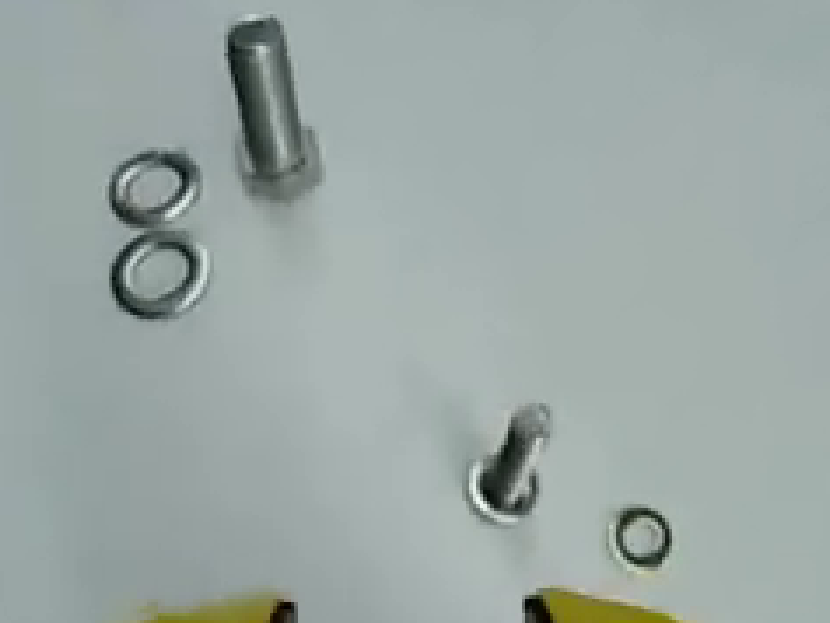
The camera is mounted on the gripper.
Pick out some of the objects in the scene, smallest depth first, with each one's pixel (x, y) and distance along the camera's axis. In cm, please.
1. large silver bolt: [502, 484], 18.9 cm
2. silver metal washer: [639, 533], 19.8 cm
3. large silver bolt: [278, 148], 25.2 cm
4. silver metal washer: [127, 197], 27.0 cm

